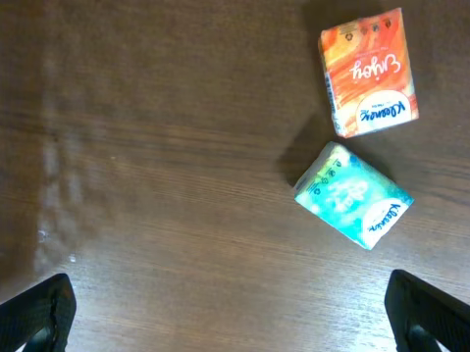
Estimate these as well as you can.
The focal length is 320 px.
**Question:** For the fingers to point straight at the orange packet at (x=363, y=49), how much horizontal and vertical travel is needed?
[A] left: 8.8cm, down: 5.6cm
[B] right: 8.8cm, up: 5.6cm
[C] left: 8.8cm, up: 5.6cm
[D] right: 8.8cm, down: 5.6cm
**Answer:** [B] right: 8.8cm, up: 5.6cm

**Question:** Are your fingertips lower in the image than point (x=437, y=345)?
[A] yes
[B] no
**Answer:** [B] no

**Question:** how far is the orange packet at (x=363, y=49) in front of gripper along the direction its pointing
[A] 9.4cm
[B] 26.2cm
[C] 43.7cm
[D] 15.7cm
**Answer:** [D] 15.7cm

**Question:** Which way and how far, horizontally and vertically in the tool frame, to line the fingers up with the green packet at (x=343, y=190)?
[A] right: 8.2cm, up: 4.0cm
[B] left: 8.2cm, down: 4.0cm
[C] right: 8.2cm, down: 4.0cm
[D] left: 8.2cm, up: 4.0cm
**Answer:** [C] right: 8.2cm, down: 4.0cm

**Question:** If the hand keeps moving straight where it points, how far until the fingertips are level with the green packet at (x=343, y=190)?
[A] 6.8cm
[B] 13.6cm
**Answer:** [B] 13.6cm

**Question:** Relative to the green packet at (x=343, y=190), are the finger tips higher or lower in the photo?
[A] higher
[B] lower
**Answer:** [B] lower

